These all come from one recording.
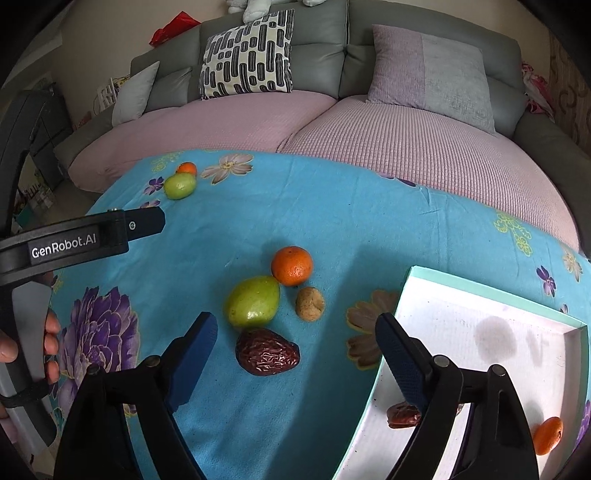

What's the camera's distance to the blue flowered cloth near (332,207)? 24.8 cm
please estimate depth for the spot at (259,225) 24.2 cm
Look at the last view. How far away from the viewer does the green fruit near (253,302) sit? 15.9 cm
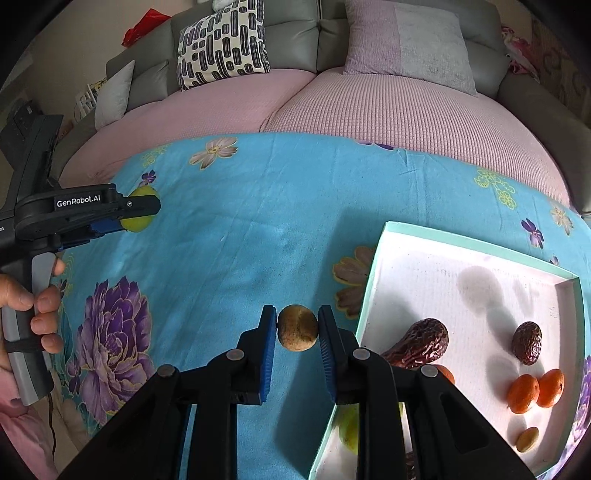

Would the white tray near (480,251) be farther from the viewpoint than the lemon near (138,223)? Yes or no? no
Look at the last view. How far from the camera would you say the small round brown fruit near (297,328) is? 11.3 cm
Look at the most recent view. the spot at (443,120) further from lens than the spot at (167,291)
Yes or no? yes
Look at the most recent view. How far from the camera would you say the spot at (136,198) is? 15.8 cm
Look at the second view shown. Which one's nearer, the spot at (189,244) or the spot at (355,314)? the spot at (355,314)
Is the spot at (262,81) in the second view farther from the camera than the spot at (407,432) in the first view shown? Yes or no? yes
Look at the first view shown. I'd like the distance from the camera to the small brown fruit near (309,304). 16.5 cm
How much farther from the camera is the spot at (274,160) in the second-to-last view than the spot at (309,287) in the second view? 12.0 cm
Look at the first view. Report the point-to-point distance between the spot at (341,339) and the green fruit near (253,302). 7.3 cm
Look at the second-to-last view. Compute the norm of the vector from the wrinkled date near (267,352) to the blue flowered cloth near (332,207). 17.2 cm
